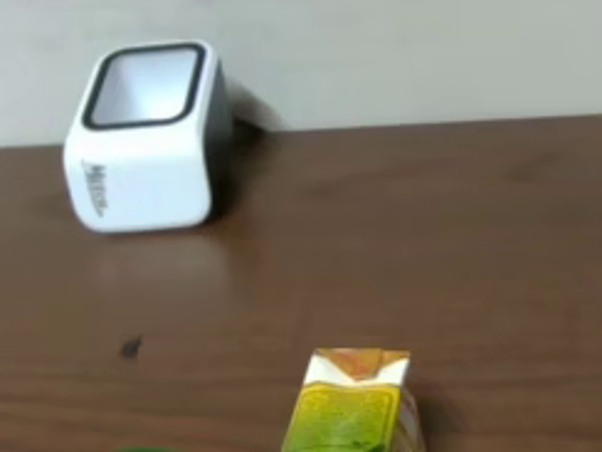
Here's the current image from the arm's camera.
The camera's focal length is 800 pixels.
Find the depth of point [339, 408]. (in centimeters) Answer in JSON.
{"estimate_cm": 26.9}

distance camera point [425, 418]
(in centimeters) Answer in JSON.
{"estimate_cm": 33.8}

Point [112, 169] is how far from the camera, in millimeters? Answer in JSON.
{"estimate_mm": 507}

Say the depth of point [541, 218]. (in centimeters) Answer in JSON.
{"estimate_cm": 46.3}

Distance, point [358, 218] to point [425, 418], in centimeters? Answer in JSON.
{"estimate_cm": 18.4}

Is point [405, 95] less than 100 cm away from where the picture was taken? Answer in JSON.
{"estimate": true}

